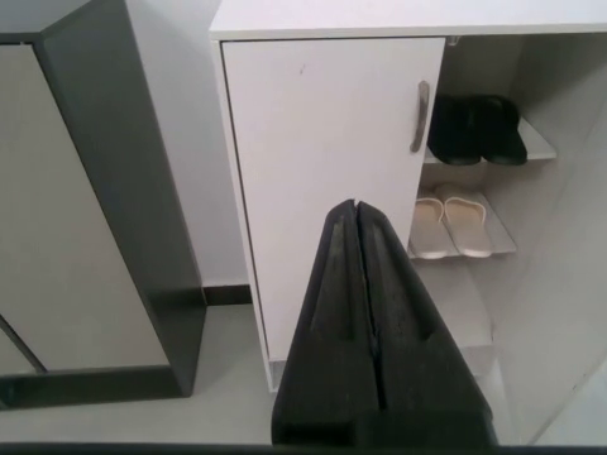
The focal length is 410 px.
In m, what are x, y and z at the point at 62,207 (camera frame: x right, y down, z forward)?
(-0.318, -0.026, 0.564)

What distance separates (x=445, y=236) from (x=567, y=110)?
28.4 centimetres

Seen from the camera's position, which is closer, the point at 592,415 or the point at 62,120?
the point at 62,120

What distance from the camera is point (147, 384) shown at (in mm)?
875

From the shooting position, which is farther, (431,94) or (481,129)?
(481,129)

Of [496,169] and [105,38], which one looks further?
[496,169]

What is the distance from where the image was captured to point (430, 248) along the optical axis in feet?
2.421

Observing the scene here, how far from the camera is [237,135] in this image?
1.650ft

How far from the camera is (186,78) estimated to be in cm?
72.7

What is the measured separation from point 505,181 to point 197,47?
59.1 centimetres

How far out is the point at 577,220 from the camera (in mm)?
585

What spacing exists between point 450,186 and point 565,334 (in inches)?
13.98

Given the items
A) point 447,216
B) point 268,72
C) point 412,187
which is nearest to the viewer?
point 268,72

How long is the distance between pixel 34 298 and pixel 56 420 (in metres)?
0.377

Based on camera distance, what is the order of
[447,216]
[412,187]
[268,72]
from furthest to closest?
[447,216], [412,187], [268,72]

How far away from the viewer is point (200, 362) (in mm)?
984

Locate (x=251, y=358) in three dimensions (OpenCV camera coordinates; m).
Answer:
(-0.124, 0.309, 0.984)

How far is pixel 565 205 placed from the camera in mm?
605

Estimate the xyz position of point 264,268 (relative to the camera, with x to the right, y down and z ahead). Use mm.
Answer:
(-60, 65, 656)

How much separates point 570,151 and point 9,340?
0.965 meters

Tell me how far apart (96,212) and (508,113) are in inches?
24.95

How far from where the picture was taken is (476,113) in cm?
66.2

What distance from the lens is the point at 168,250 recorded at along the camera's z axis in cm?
81.5
